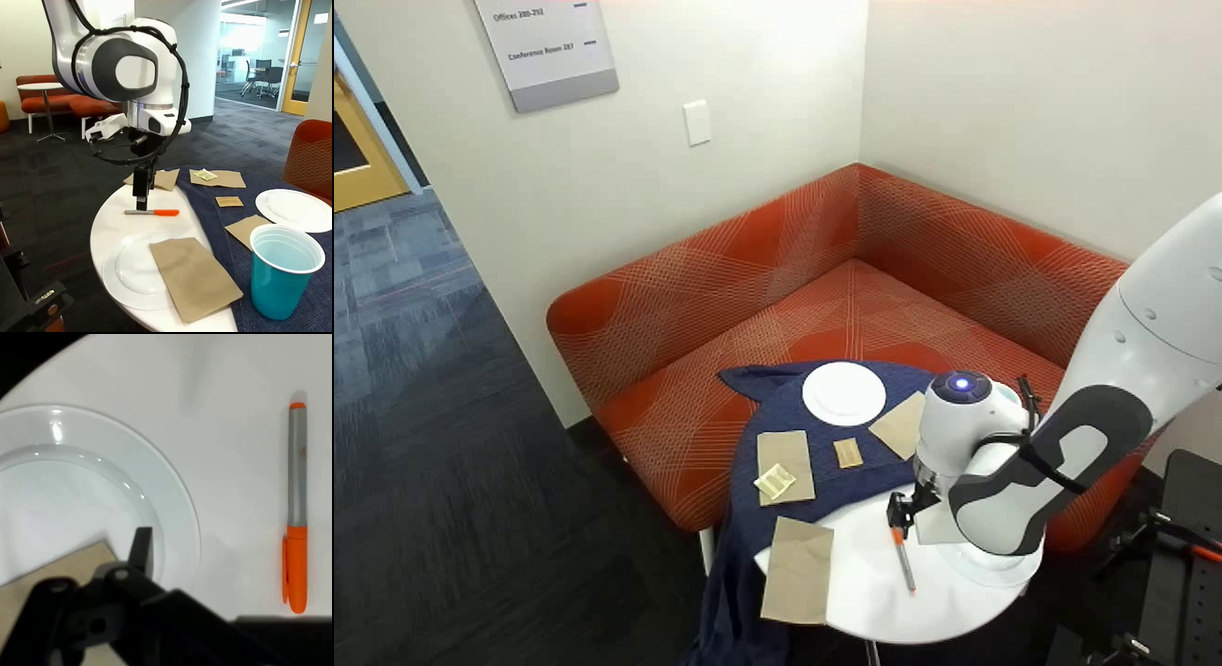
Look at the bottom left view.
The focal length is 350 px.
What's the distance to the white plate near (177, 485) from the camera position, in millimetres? 211 millimetres
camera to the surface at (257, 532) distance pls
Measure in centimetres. 21.7 centimetres
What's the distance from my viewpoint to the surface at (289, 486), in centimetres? 20.7 centimetres
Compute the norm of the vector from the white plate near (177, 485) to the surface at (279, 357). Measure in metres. 0.091 metres
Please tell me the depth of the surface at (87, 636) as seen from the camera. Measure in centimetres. 11.4 centimetres
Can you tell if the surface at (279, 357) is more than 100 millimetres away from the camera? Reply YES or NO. YES
